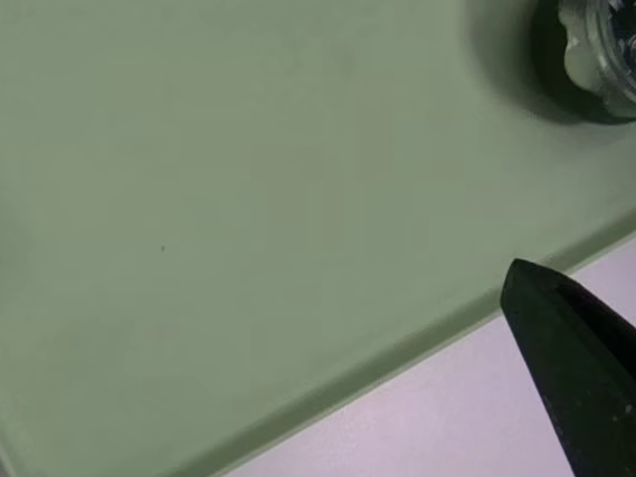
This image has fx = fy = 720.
> Find the distance between pixel (630, 106) and the camera. I need it in millimetres. A rough figure will do. Digits only.
327
> So how far away from us is pixel (322, 70) in this picture, in millimetres? A rough figure will do. Digits only.
313
> what's the gap in depth from pixel (513, 296) to pixel (591, 34)
I need it in millimetres. A rough figure will do. Digits only.
187
